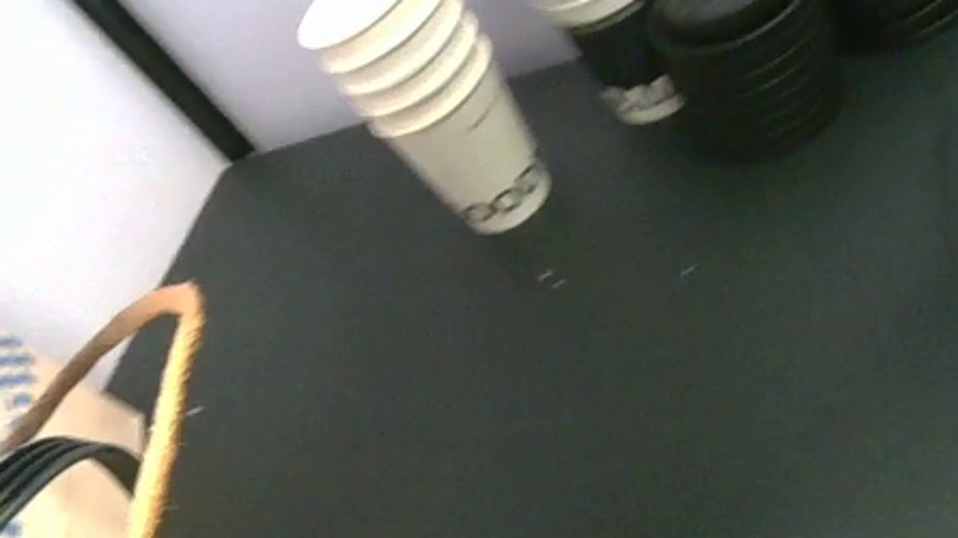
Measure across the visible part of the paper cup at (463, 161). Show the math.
True size: about 7.4 cm
Endpoints: (426, 182), (527, 128)
Apparent size = sqrt((527 - 426)^2 + (182 - 128)^2) = 115 px
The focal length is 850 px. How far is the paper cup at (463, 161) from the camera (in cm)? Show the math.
Distance from the camera = focal length * true size / apparent size = 850 * 7.4 / 115 = 54.7 cm
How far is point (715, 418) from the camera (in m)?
0.415
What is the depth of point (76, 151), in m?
0.788
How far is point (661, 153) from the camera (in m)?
0.541
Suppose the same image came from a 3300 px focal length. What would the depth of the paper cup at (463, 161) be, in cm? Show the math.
Distance from the camera = focal length * true size / apparent size = 3300 * 7.4 / 115 = 212.3 cm
